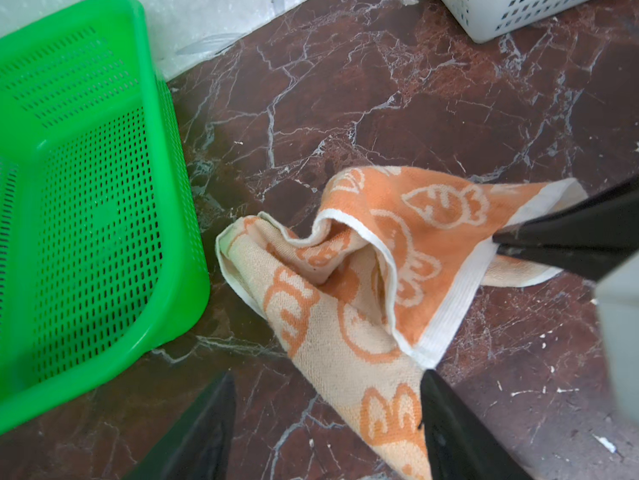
If the two vertical halves of the frame changed places, would the green basket located at column 64, row 275 be found to the left of the centre line? Answer: no
To put the green basket located at column 64, row 275 dead centre, is aiming the camera a bit more to the right the correct fix? Answer: no
